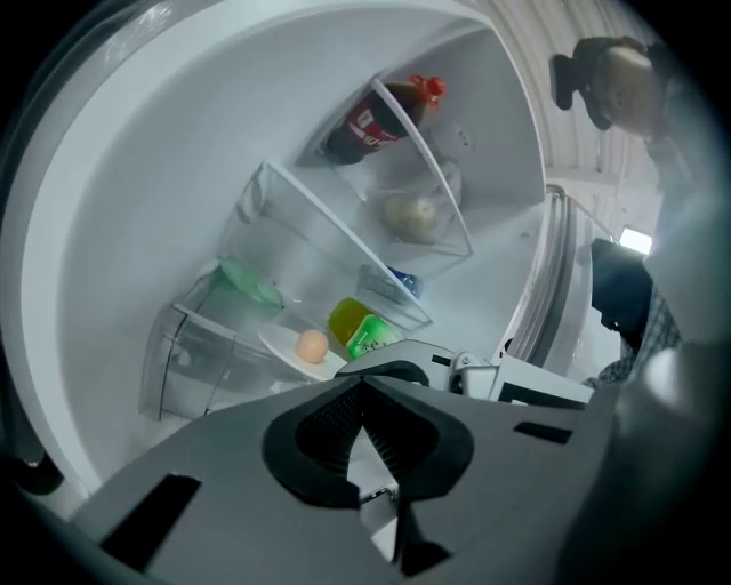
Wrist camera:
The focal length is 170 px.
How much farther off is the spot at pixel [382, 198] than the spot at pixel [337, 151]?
14.6 cm
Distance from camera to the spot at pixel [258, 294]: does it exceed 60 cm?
no
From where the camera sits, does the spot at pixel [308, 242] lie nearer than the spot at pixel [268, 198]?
no
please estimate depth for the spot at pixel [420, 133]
35.3 cm
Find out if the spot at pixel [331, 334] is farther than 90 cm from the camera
no
